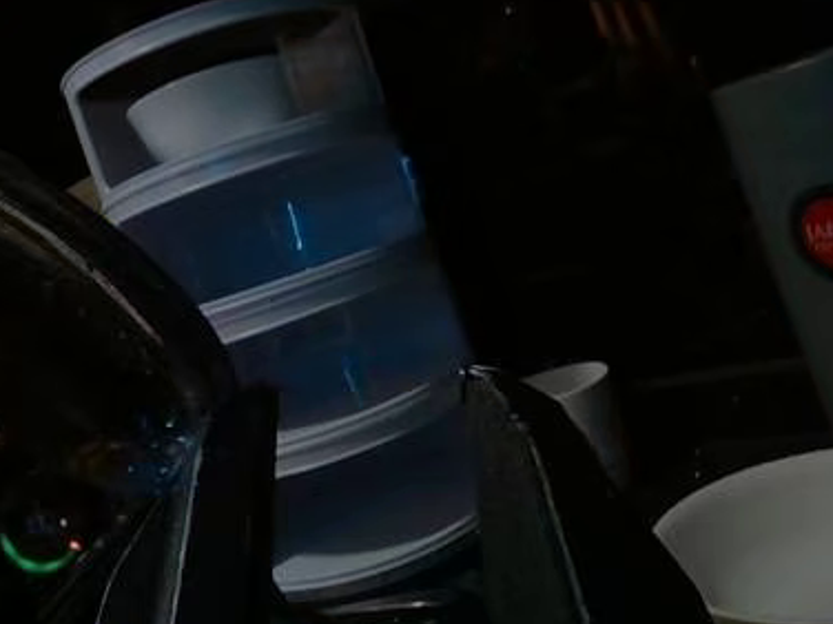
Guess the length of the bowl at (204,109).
I make the bowl at (204,109) about 10.2 centimetres.
